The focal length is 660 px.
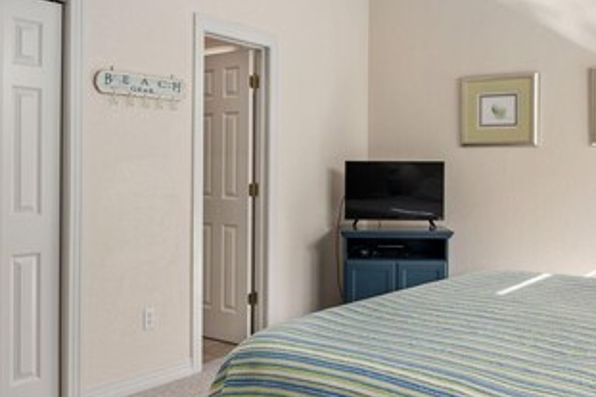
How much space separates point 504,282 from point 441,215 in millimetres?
1939

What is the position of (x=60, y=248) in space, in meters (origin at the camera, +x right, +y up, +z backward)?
(-1.16, -0.24, -3.26)

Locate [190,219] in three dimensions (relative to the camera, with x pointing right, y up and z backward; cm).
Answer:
(-62, -12, -384)

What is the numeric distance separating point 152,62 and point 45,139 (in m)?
0.74

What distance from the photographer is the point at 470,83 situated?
472 cm

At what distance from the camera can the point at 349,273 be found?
179 inches

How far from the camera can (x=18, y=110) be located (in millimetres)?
3070

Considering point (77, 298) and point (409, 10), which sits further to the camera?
point (409, 10)

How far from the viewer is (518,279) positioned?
283 centimetres

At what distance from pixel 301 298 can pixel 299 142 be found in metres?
1.12

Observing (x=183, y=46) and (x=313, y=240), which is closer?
(x=183, y=46)

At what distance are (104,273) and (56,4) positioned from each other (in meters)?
1.35

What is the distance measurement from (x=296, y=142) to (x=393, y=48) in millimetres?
1214

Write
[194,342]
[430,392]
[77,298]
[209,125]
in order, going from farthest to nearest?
[209,125], [194,342], [77,298], [430,392]

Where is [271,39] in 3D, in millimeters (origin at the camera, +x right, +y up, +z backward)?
(-176, 1059, -4334)

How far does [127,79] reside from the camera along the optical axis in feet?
11.2

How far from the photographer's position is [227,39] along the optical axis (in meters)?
4.07

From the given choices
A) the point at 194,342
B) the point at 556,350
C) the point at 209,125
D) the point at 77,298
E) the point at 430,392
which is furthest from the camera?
the point at 209,125

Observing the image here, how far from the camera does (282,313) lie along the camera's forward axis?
4.62 metres

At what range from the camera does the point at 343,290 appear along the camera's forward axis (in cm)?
464

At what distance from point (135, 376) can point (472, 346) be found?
234cm

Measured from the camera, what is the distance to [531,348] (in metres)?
1.72

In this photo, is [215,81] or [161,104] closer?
[161,104]
